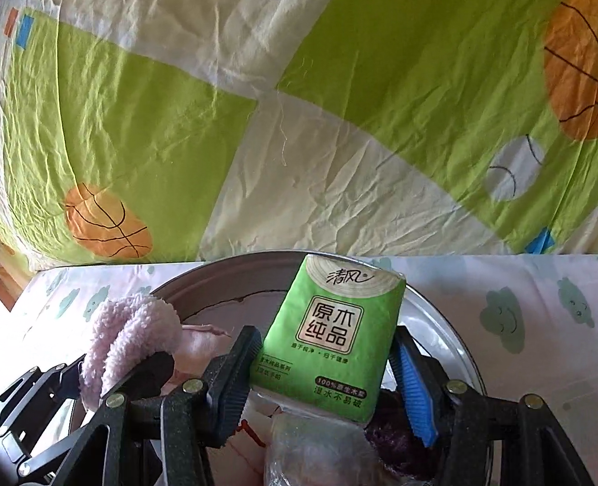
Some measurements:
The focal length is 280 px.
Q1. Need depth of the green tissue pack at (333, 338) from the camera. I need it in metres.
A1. 0.098 m

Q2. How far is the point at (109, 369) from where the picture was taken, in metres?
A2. 0.104 m

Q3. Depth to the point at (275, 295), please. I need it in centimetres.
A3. 24.3 cm

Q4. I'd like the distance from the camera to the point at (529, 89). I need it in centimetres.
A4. 14.1 cm

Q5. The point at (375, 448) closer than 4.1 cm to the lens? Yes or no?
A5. no

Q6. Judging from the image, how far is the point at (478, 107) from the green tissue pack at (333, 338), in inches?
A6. 8.2 in

